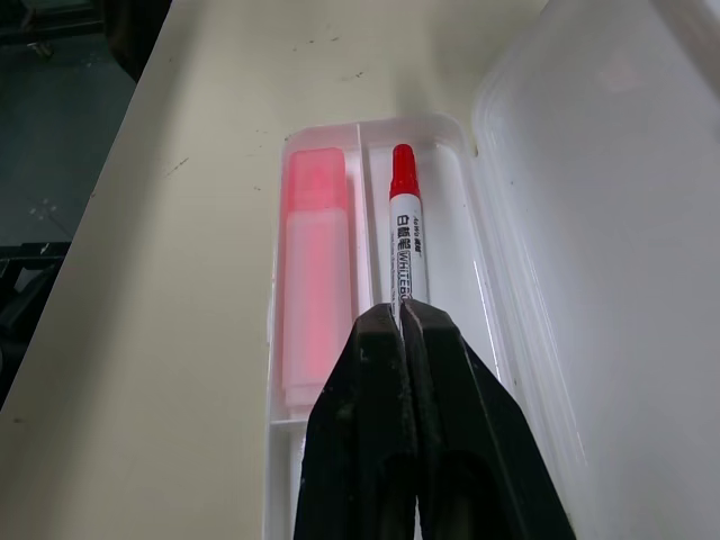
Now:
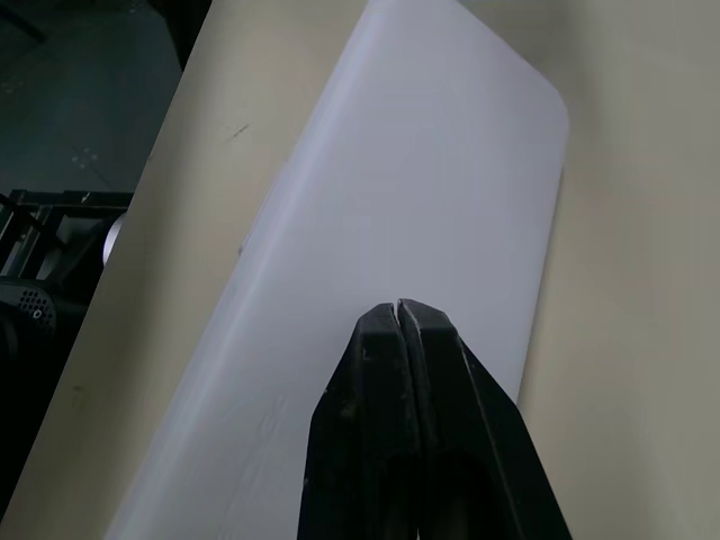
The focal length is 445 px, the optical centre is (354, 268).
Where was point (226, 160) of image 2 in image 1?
[167, 191]
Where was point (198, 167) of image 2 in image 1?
[140, 199]
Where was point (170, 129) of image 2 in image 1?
[113, 167]
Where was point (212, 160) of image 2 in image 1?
[153, 192]
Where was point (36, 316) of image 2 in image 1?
out of view
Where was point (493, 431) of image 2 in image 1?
on the gripper
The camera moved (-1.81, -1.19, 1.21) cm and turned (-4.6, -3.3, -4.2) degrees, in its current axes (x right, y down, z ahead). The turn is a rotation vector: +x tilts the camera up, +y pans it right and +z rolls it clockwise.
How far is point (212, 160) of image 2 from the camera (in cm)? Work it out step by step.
Same point in image 1: (153, 192)
Lens distortion: small
Without the rotation = (153, 192) rotated by (4.6, 3.3, 4.2) degrees = (187, 143)
Shift in x = 187 - 212 = -25 px
Pixels from centre = 187 - 354 = -167 px
Depth = (focal length · move right - pixels from centre · move ahead) / shift = (445 · (-1.81) - (-167) · 1.21) / (-25) = (-805.45 - (-202.07)) / (-25) = -603.38 / (-25) = 24.1 cm
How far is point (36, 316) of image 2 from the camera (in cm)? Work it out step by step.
Same point in image 1: out of view, so can't triangulate
Depth ≈ 26.8 cm
